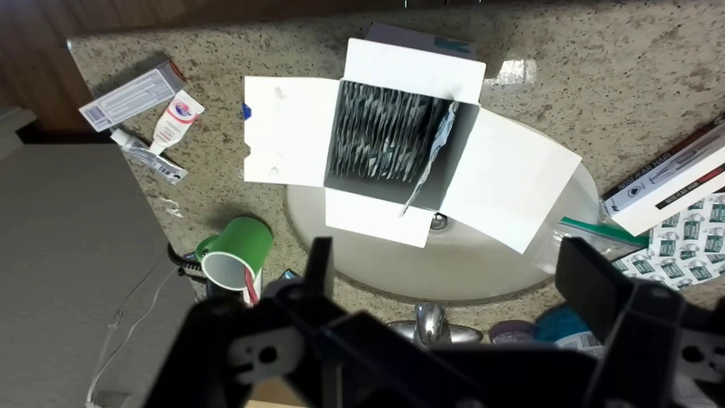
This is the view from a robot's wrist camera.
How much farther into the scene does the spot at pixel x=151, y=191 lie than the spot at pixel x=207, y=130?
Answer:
85 mm
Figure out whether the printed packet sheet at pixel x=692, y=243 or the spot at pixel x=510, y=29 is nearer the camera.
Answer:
the spot at pixel x=510, y=29
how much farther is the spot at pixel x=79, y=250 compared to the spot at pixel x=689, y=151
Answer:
611 mm
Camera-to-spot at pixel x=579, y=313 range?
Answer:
143 mm
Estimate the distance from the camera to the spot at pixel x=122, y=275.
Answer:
942 mm
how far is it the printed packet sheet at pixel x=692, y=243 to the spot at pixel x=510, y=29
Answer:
348 mm
